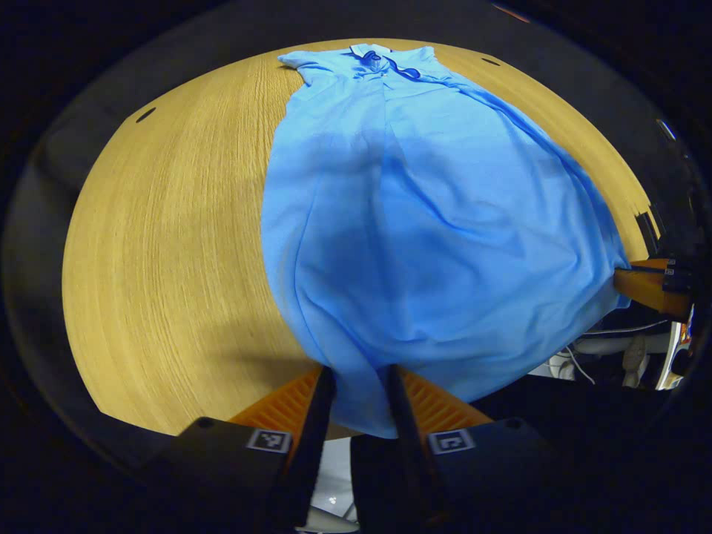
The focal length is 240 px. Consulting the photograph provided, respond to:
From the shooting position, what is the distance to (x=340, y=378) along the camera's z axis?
0.436 ft

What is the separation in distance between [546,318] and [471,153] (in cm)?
17.0

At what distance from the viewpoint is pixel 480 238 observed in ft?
0.496

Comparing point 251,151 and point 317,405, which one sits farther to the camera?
point 251,151

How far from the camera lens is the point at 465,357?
13.7 centimetres

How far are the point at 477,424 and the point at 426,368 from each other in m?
0.068

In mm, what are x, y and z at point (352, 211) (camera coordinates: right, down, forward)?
(-2, -42, 154)

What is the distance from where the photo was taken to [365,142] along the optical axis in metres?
0.169

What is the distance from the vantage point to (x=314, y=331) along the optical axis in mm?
136

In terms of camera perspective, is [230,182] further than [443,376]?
Yes

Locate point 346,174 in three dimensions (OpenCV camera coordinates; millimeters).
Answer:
(-7, -76, 159)

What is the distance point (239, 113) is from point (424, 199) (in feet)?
0.799

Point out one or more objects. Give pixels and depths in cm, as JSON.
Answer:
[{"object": "shirt", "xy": [434, 222], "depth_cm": 15.5}, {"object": "bench", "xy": [182, 245], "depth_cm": 15.5}]

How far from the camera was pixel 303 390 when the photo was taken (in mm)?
109

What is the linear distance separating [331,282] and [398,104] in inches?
8.46

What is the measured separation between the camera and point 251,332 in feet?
0.472

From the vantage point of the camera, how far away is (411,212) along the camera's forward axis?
0.158m

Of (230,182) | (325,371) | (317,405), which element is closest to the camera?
(317,405)
